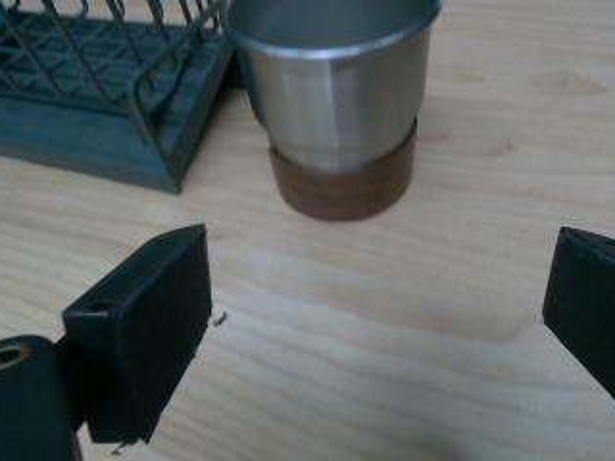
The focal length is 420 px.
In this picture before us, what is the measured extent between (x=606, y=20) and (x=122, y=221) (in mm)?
329

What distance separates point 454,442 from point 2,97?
0.947 ft

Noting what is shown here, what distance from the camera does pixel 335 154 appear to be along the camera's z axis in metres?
0.15

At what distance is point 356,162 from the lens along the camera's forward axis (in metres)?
0.16

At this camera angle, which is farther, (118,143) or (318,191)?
(118,143)

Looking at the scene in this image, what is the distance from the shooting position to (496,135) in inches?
8.32

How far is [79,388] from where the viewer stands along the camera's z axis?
63 millimetres

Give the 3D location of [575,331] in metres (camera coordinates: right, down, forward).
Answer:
(0.053, 0.020, 0.078)

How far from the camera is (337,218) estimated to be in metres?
0.18

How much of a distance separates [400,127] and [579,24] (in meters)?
0.21

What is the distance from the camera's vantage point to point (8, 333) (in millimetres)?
176

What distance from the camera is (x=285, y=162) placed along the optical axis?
0.17m

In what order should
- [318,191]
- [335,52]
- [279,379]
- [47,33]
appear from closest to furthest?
[335,52] < [279,379] < [318,191] < [47,33]

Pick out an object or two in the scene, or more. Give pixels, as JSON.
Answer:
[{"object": "dark wire rack", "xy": [73, 87]}]

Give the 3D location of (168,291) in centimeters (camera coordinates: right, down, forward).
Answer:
(-2.4, 1.1, 7.4)

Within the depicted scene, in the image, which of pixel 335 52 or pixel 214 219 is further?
pixel 214 219

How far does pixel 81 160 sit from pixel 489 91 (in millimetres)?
226

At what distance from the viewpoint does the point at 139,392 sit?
0.218ft
